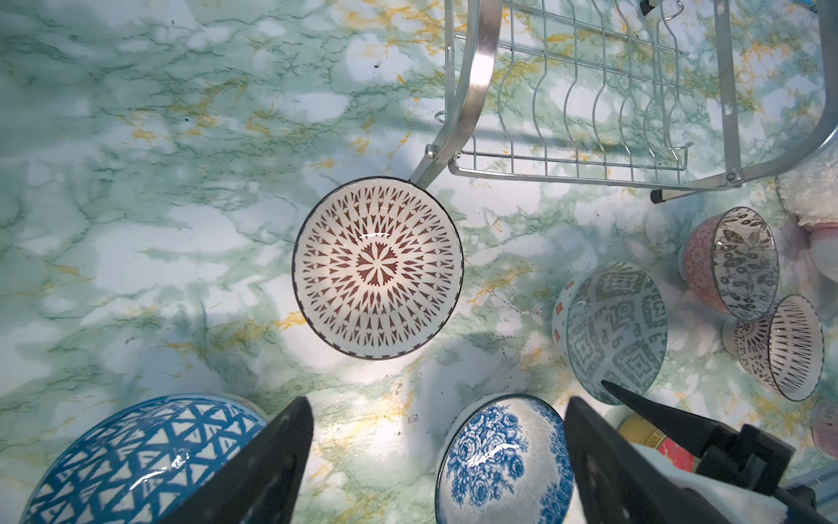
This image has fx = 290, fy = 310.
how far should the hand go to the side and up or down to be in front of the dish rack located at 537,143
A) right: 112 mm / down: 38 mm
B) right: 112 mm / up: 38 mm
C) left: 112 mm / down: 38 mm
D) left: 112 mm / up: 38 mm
B)

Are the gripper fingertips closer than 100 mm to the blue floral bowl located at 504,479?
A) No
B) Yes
A)

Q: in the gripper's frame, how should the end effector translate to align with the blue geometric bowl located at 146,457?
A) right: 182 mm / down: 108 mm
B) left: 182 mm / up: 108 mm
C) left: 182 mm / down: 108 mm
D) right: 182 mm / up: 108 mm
C)

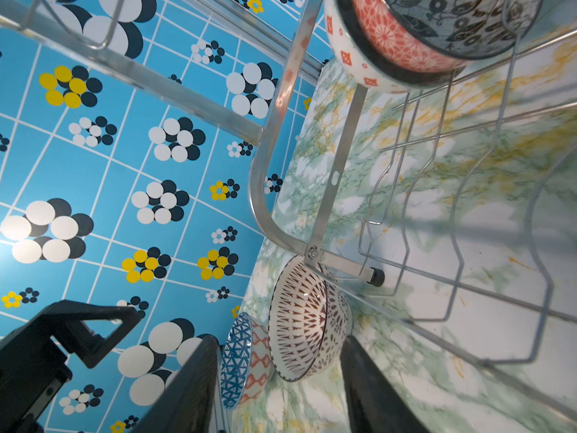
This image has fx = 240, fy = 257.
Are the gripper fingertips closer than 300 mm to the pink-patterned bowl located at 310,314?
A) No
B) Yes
B)

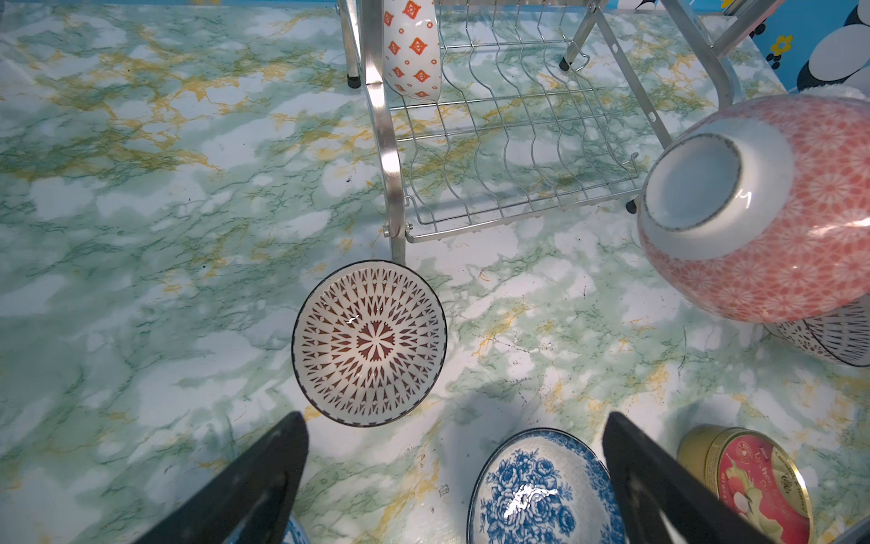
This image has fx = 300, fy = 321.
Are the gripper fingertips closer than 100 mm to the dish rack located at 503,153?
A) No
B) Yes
A)

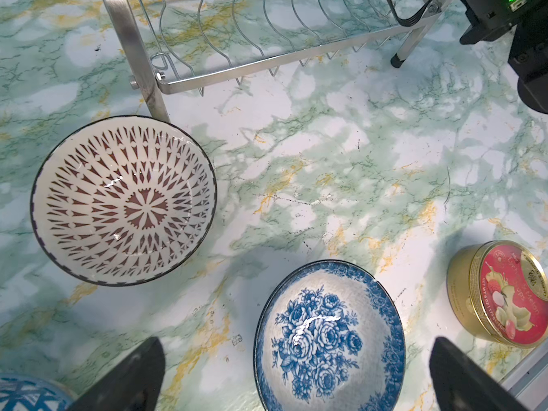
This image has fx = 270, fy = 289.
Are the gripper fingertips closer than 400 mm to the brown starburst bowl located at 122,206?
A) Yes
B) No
A)

